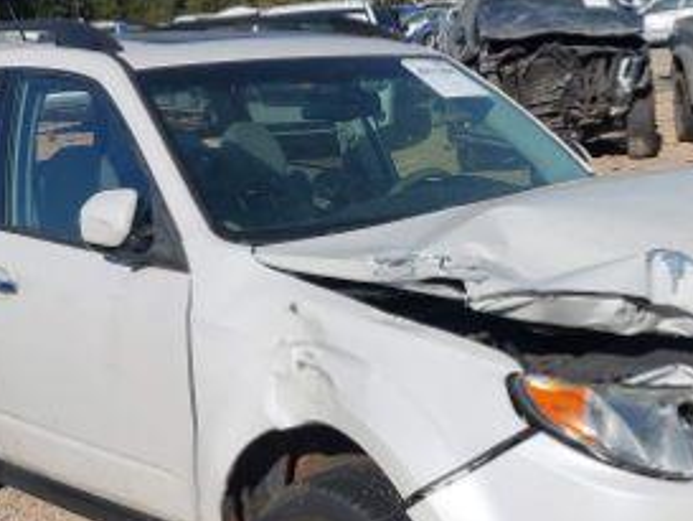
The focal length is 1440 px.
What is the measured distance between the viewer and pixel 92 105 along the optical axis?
15.2 feet

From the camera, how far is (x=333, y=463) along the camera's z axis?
147 inches

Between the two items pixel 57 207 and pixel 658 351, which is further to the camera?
pixel 57 207

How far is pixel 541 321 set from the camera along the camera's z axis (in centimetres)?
329

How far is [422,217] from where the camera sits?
4.28 metres

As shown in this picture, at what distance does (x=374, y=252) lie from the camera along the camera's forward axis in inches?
149

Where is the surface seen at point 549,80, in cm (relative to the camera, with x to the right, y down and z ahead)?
(225, -198, 1600)

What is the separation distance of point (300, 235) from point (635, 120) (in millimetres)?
12220

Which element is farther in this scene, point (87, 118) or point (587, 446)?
point (87, 118)

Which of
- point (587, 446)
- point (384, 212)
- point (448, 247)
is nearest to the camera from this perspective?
point (587, 446)

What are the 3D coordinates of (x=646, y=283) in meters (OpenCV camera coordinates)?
(0.68, 0.05, 3.25)

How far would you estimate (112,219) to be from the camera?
403cm

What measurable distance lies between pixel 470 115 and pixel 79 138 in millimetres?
1348

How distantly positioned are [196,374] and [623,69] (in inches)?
498

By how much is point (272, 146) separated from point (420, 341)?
4.31ft

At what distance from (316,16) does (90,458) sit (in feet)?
6.84

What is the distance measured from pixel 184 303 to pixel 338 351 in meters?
0.67

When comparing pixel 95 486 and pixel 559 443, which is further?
pixel 95 486

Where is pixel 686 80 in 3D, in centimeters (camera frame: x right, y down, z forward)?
(354, -187, 1502)

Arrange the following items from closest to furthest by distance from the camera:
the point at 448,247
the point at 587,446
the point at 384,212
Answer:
the point at 587,446 < the point at 448,247 < the point at 384,212

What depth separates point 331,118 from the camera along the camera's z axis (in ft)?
15.5

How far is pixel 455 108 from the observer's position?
5045 millimetres

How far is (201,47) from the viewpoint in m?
4.92
